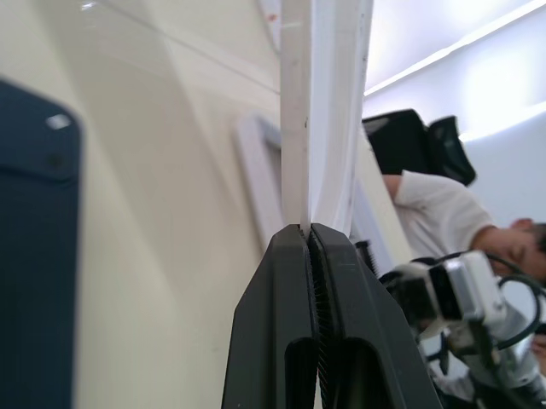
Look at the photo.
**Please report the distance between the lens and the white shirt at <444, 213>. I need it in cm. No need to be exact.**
About 96 cm.

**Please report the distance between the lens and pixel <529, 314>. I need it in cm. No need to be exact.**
About 31 cm.

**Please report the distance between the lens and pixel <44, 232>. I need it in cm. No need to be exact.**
About 13 cm.

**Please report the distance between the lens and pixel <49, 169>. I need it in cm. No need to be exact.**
About 14 cm.

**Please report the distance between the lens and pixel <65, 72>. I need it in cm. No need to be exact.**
About 17 cm.

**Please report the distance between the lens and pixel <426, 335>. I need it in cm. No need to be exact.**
About 29 cm.

